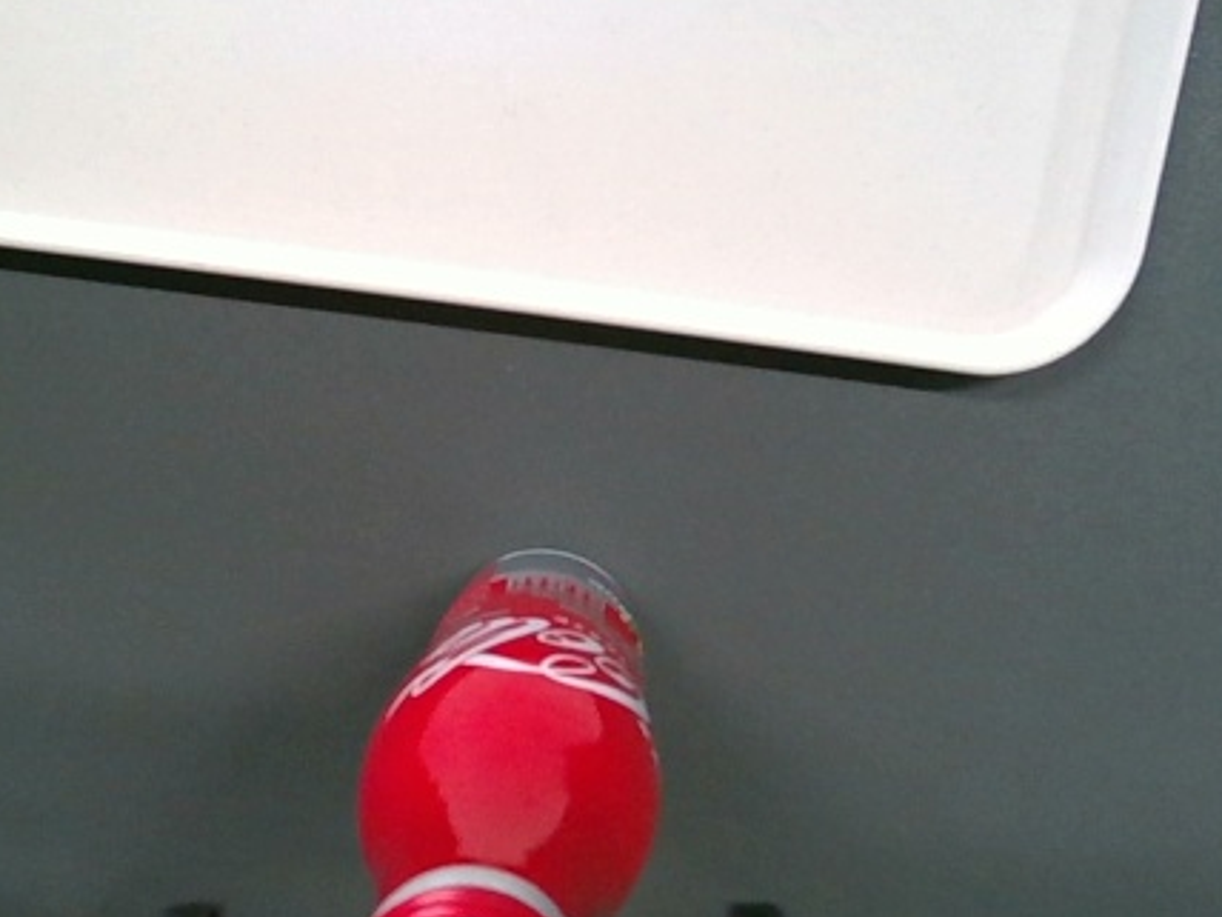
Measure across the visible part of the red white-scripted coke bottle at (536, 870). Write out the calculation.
Physical size ≈ 4.2 cm
Endpoints: (364, 847), (633, 884)
Size in pixels = √((633 − 364)² + (884 − 847)²) = 272 px
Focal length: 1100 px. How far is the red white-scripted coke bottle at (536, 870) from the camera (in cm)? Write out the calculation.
Depth = focal length × physical size / size in pixels = 1100 × 4.2 / 272 = 17.0 cm
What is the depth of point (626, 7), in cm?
26.8
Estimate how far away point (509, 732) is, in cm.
16.9
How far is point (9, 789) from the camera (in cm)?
30.8
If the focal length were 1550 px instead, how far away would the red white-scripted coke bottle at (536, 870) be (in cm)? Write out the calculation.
Depth = focal length × physical size / size in pixels = 1550 × 4.2 / 272 = 23.9 cm
